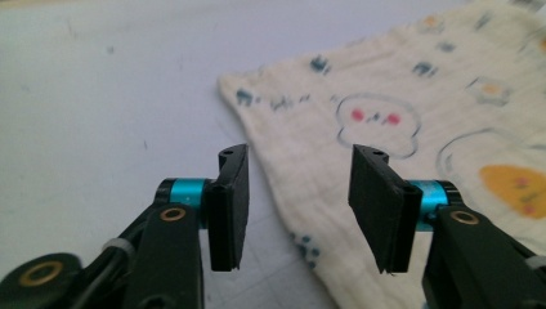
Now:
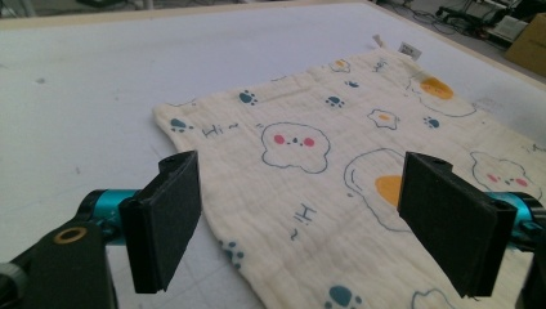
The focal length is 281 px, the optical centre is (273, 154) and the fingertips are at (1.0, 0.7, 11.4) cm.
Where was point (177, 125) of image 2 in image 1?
[244, 96]
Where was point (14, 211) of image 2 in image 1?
[91, 185]
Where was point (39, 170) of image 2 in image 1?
[110, 143]
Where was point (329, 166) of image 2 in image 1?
[418, 150]
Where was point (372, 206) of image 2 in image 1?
[476, 203]
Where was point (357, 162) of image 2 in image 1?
[454, 147]
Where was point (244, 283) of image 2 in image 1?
[318, 285]
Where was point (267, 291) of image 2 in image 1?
[346, 298]
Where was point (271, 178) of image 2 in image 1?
[348, 161]
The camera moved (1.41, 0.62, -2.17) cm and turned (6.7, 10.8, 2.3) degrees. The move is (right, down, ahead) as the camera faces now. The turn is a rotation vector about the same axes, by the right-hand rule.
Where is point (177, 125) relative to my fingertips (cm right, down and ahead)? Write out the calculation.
Match in image 1: (244, 96)
Lens distortion: small
Corrected for the turn = (244, 96) rotated by (-6.7, -10.8, -2.3) degrees = (188, 130)
Parallax in x = 188 − 177 = 11 px
Pixels from centre = 188 − 273 = -85 px
Depth = (focal length × move right − pixels from centre × move ahead) ÷ parallax = (281 × 1.41 − (-85) × (-2.17)) ÷ 11 = (396.21 − 184.45) ÷ 11 = 211.76 ÷ 11 = 19.3 cm
Right of the camera = (x − centre x) × depth ÷ focal length = (177 − 273) × 19.3 ÷ 281 = -6.6 cm
Down from the camera = (y − centre y) × depth ÷ focal length = (125 − 154) × 19.3 ÷ 281 = -2.0 cm
Offset = (right, down, depth) − fingertips = (-6.6, -2.0, 19.3) − (1.0, 0.7, 11.4) = (-7.6, -2.7, 7.9) cm
Between the fingers? no
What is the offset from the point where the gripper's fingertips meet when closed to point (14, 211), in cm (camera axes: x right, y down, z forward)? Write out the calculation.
Match in image 1: (91, 185)
Lens distortion: small
Corrected for the turn = (91, 185) rotated by (-6.7, -10.8, -2.3) degrees = (1, 237)
Parallax in y = 237 − 211 = 26 px
Pixels from centre = 237 − 154 = 83 px
Depth = (focal length × move down − pixels from centre × move ahead) ÷ parallax = (281 × 0.62 − 83 × (-2.17)) ÷ 26 = (174.22 − (-180.11)) ÷ 26 = 354.33 ÷ 26 = 13.6 cm
Right of the camera ≈ -12.7 cm
Down from the camera ≈ 2.8 cm
Offset = (right, down, depth) − fingertips = (-12.7, 2.8, 13.6) − (1.0, 0.7, 11.4) = (-13.7, 2.1, 2.2) cm
Between the fingers? no
